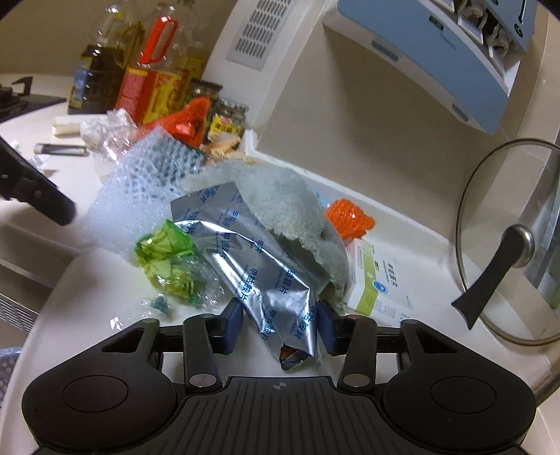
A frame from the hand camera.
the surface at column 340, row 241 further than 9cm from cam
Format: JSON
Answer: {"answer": true}
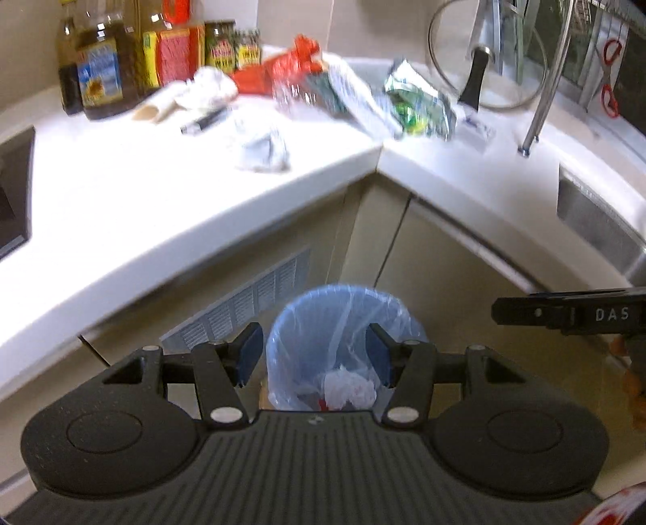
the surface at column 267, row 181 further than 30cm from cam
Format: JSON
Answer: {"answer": false}
